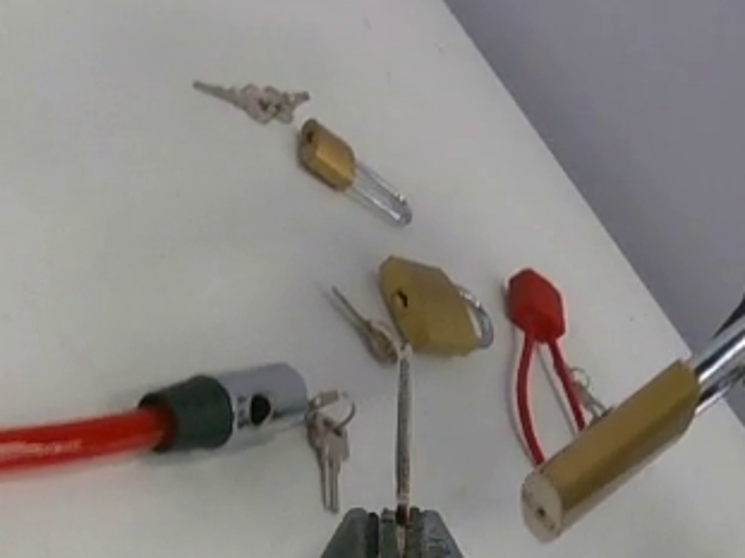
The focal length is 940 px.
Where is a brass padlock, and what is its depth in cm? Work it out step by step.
Position in the image: (434, 312)
Endpoints: (383, 262), (471, 350)
Apparent size = √((471 − 383)² + (350 − 262)²) = 124 px
True size ≈ 5.9 cm
Depth = focal length × true size ÷ apparent size = 940 × 5.9 ÷ 124 = 44.7 cm
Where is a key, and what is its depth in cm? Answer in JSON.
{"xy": [382, 341], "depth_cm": 41.9}
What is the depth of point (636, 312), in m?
0.688
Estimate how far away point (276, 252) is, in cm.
39.9
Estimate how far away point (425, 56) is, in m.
0.645
